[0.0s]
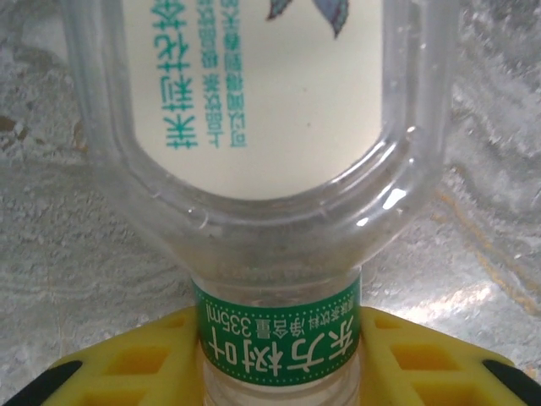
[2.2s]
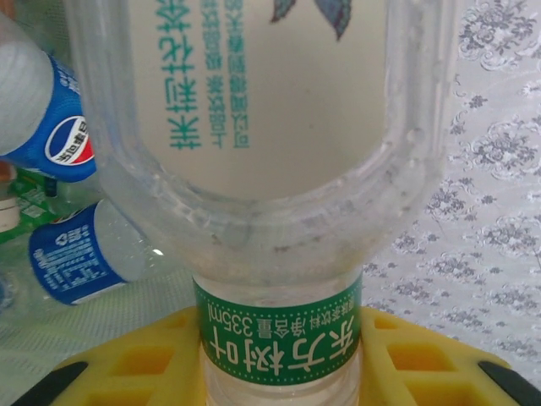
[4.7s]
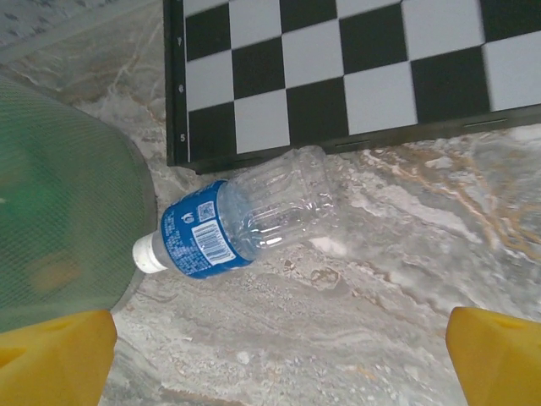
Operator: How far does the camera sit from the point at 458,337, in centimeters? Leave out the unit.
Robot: 8.7
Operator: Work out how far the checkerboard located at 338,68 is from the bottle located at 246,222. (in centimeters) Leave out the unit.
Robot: 11.6
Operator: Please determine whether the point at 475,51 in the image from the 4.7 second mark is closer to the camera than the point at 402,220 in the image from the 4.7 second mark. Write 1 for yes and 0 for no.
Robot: 1
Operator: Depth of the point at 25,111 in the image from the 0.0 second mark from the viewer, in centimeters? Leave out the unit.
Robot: 9.5
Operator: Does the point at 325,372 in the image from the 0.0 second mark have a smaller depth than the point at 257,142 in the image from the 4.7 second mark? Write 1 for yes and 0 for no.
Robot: 1
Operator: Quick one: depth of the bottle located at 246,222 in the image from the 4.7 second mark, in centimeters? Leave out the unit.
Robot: 20.9
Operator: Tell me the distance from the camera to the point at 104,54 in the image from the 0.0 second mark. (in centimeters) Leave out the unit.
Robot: 9.1
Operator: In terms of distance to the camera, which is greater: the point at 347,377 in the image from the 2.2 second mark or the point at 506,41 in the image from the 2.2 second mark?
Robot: point at 506,41 in the image from the 2.2 second mark
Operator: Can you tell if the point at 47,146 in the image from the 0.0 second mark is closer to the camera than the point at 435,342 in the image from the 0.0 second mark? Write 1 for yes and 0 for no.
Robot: 0
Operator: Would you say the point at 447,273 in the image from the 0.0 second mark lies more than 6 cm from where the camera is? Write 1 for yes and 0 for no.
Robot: 1
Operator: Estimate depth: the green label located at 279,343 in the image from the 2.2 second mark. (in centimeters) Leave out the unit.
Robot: 6.7
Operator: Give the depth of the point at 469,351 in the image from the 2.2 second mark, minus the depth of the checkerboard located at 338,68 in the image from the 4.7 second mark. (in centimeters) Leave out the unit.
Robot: -15.0
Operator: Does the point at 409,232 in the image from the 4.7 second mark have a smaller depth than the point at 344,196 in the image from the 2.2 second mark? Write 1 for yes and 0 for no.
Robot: 0
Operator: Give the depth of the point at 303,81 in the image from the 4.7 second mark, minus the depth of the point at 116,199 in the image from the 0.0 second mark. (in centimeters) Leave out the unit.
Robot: 12.4
